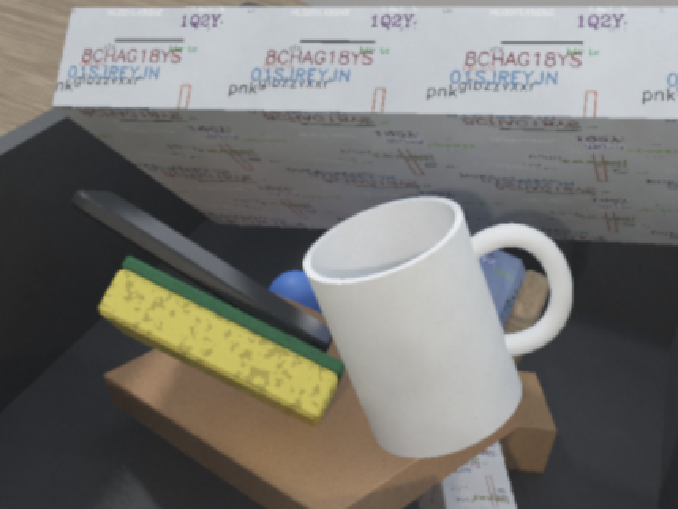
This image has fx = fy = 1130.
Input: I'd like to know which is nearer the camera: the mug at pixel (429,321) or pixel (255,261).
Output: The mug at pixel (429,321) is nearer the lens.
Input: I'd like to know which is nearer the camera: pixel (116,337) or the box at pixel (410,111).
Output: The box at pixel (410,111) is nearer the lens.
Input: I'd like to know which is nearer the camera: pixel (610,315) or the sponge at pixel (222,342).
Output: The sponge at pixel (222,342) is nearer the lens.
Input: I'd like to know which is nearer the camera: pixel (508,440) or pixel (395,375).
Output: Pixel (395,375) is nearer the lens.
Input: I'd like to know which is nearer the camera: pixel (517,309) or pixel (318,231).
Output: Pixel (517,309) is nearer the lens.
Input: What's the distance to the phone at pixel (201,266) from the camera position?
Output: Estimated at 54.2cm.
